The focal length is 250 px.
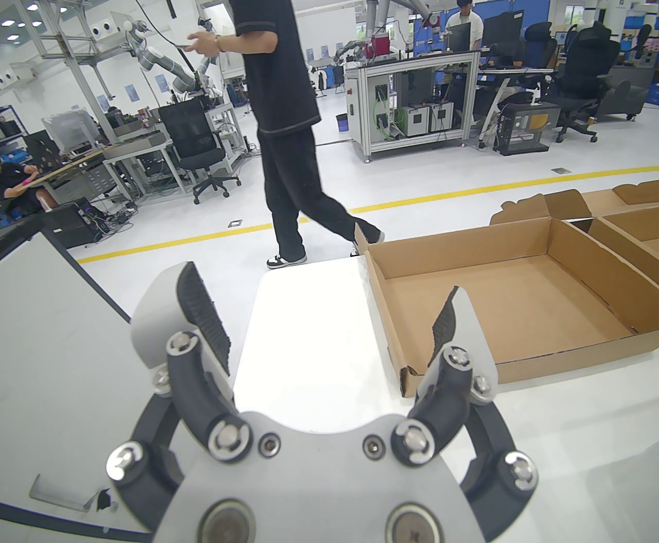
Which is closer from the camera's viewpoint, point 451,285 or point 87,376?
point 451,285

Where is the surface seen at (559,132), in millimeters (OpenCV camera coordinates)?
(2792, -1663, 2640)

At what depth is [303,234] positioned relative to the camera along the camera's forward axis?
199.9 centimetres

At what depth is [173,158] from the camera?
316.9 cm

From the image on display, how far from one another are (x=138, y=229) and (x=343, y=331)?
3145 millimetres

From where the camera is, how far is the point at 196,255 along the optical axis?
2035mm

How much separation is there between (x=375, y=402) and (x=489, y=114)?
12.035 feet

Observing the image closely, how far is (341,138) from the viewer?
3859 millimetres

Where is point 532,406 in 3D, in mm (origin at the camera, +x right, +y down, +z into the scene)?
(223, 140, 244)

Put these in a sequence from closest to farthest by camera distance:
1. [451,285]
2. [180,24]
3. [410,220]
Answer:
[451,285]
[410,220]
[180,24]

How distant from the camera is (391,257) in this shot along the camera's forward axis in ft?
1.38

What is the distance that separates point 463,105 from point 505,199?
172.0 centimetres

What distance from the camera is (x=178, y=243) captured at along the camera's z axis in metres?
2.24

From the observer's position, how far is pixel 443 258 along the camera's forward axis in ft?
1.38

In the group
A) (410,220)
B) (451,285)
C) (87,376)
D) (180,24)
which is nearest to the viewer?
(451,285)

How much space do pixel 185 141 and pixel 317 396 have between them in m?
3.38

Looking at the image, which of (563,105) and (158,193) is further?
(158,193)

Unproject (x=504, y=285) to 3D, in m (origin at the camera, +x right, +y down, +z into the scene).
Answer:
(0.288, 0.017, 0.377)

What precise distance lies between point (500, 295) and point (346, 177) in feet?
8.67

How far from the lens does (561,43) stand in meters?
2.66

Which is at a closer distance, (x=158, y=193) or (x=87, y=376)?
(x=87, y=376)

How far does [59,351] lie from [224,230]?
2.05 m

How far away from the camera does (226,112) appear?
152.62 inches
